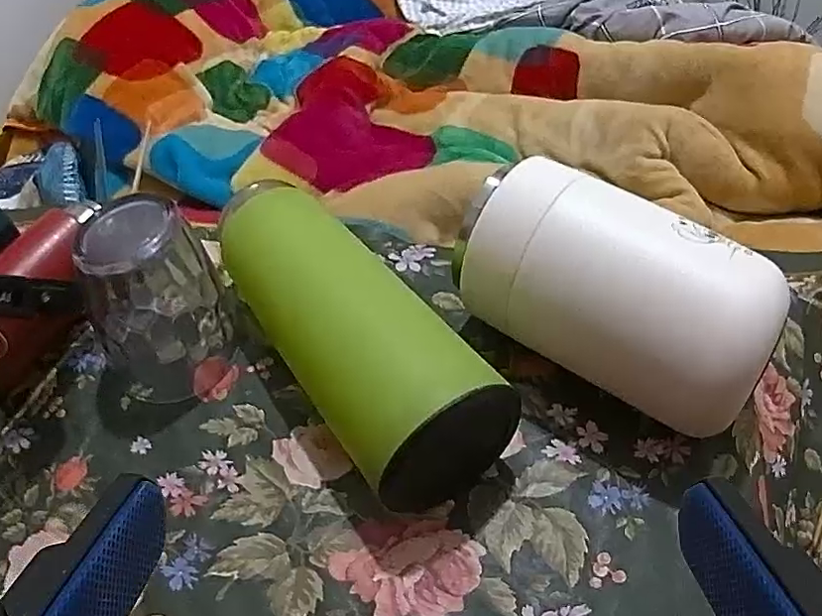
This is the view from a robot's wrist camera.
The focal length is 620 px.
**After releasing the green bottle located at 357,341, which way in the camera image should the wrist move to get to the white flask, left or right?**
right

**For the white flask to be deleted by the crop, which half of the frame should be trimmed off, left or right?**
right

